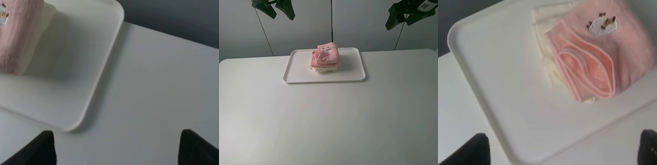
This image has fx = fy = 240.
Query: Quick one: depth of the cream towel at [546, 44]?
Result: about 370 mm
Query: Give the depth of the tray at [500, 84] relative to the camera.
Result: about 385 mm
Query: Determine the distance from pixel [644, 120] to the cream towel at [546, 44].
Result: about 198 mm
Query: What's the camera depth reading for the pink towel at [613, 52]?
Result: about 319 mm
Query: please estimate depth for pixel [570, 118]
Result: about 386 mm
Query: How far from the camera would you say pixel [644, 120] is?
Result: about 393 mm
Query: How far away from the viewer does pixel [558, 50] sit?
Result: about 337 mm
